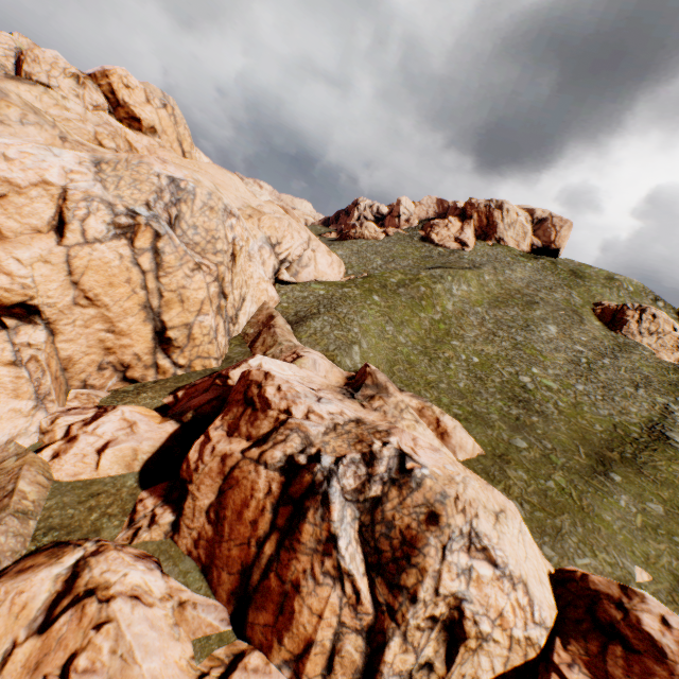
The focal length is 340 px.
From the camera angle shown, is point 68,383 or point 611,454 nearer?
point 68,383

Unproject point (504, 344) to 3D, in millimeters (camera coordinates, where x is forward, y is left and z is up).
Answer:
(45719, -22216, -643)

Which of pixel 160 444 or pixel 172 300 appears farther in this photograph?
pixel 172 300

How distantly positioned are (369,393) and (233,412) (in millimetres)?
11548

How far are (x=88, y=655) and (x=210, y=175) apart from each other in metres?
42.5

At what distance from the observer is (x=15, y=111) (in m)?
24.2

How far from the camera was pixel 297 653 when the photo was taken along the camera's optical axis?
1129 cm

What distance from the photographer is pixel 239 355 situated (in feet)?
101

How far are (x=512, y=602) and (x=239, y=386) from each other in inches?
606

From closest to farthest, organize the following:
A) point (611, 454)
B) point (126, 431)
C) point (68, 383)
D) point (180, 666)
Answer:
point (180, 666) < point (126, 431) < point (68, 383) < point (611, 454)

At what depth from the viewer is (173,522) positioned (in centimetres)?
1500

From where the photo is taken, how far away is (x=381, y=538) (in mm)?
13039

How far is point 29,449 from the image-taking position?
55.3 feet

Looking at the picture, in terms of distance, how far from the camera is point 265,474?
14633 mm

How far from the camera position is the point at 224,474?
49.9 feet

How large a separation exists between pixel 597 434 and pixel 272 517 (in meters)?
31.3

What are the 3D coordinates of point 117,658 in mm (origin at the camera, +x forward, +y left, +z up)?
(10039, 6572, -9427)

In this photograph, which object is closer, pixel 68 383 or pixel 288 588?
pixel 288 588

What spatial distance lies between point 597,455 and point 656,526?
256 inches

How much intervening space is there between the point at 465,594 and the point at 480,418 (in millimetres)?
20788

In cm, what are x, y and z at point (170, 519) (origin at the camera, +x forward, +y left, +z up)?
(1509, 752, -799)

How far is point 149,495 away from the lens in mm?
16469

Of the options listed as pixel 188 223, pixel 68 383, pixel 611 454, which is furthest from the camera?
pixel 611 454
